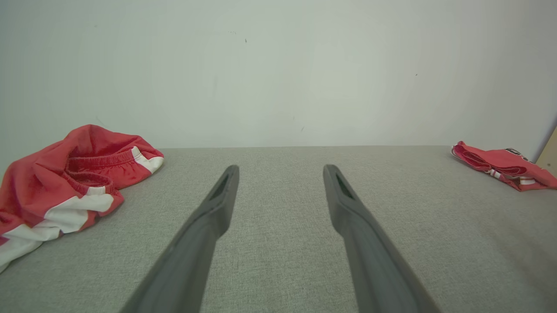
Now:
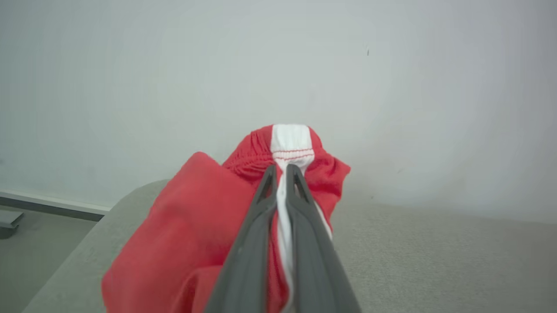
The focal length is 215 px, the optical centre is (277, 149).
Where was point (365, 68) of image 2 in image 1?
[256, 56]
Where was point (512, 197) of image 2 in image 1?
[407, 134]
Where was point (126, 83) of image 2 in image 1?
[92, 95]
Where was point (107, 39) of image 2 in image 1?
[75, 66]
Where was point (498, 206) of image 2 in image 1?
[400, 144]
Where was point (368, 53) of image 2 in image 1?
[255, 46]
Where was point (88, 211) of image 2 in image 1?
hidden
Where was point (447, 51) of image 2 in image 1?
[307, 36]
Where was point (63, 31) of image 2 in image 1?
[42, 66]
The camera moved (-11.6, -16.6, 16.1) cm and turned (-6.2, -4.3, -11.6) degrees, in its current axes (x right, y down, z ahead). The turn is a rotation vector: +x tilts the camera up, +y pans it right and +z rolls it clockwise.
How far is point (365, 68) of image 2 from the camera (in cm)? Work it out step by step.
Match in image 1: (256, 56)
Lens distortion: small
With the camera's turn undone = (256, 56) rotated by (6.2, 4.3, 11.6) degrees = (294, 26)
Parallax in x = 294 - 365 = -71 px
Pixels from centre = 294 - 277 = 17 px
Depth = (focal length · move right - pixels from centre · move ahead) / parallax = (215 · (-11.6) - 17 · 16.1) / (-71) = (-2494 - 273.7) / (-71) = -2767.7 / (-71) = 39.0 cm
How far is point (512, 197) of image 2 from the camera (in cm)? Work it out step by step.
Match in image 1: (407, 134)
Lens distortion: too large to triangulate
Depth by eye ≈ 55.6 cm
